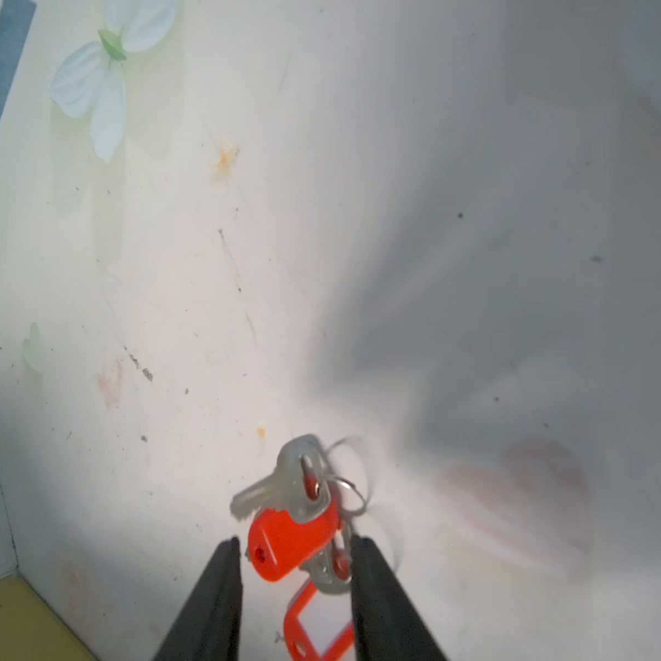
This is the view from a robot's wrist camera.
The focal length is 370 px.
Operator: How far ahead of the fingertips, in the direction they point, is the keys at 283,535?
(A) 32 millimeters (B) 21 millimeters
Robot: (A) 32 millimeters
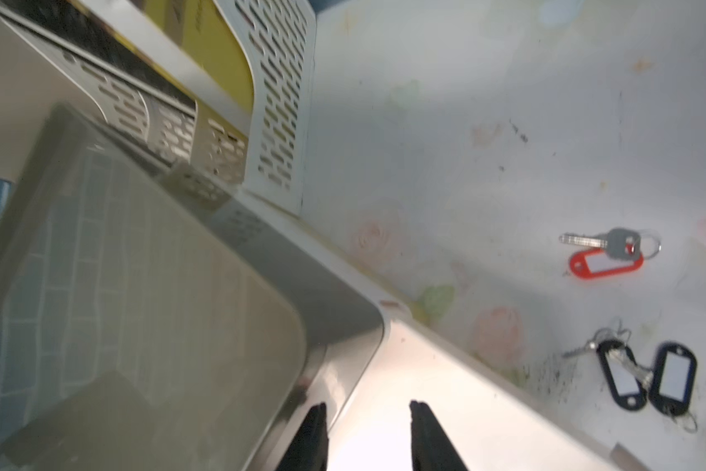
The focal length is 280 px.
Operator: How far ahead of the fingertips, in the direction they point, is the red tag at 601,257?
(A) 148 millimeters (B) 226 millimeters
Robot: (A) 148 millimeters
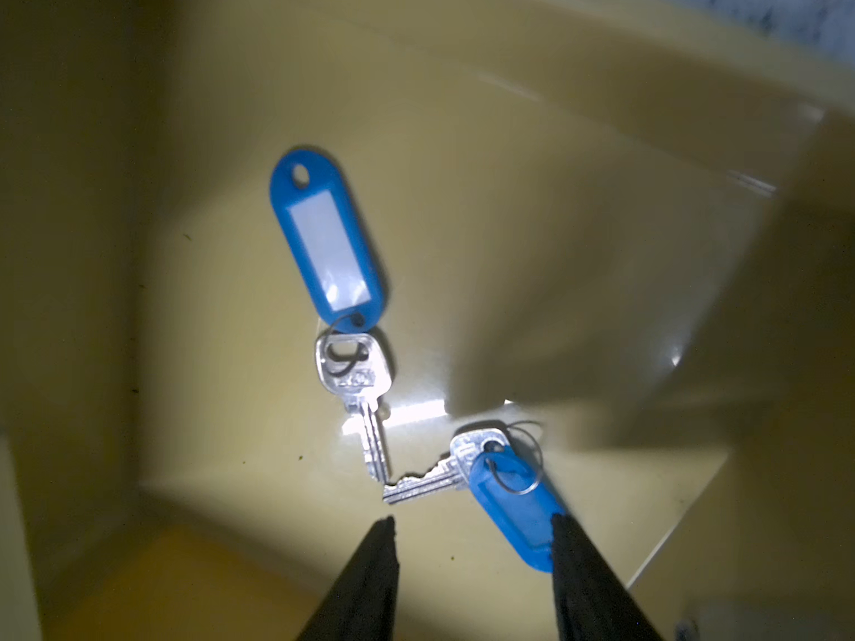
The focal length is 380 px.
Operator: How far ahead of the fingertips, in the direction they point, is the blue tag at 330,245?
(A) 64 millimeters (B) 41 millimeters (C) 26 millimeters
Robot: (B) 41 millimeters
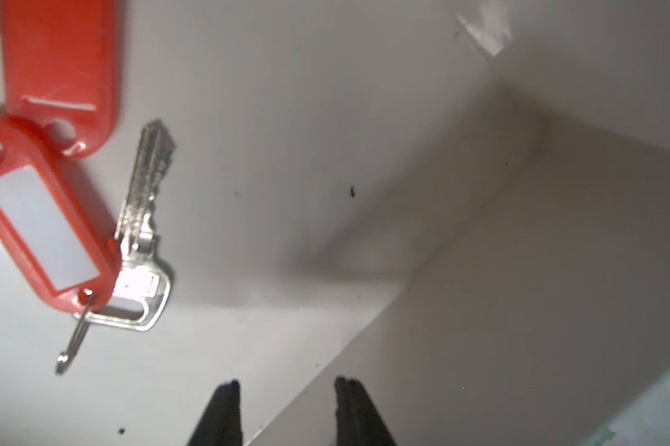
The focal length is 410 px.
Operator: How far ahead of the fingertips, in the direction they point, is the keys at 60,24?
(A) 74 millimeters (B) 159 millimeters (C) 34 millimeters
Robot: (C) 34 millimeters
